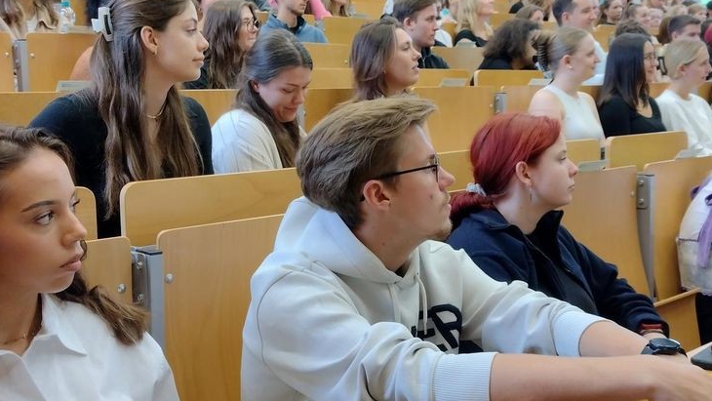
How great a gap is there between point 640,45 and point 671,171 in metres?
1.06

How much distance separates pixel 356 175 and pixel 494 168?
2.23 feet

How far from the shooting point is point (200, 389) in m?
1.63

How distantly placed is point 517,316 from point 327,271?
0.37 m

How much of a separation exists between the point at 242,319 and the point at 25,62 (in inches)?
89.7

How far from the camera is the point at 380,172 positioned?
4.34 ft

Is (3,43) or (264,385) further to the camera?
(3,43)

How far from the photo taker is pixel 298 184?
86.9 inches

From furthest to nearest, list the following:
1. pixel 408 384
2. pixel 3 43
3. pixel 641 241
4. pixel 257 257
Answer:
1. pixel 3 43
2. pixel 641 241
3. pixel 257 257
4. pixel 408 384

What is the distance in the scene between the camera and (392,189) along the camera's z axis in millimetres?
1323

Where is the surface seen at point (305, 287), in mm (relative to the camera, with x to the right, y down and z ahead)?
(-73, 126, 1219)

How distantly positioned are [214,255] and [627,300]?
0.99m

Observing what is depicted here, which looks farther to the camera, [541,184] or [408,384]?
[541,184]

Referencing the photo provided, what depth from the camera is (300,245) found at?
4.27 ft

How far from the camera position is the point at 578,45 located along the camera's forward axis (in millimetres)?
3595

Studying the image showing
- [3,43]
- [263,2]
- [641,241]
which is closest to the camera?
[641,241]

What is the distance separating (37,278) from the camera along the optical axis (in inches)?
45.9

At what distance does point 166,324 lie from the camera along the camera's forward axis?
1582mm

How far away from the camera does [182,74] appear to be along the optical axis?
2228mm

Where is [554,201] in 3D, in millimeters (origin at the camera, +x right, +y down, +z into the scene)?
(446, 2, 1889)

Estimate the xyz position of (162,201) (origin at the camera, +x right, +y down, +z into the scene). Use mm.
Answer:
(-437, 2, 1875)

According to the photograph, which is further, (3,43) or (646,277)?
(3,43)

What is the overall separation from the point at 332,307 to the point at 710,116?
359cm
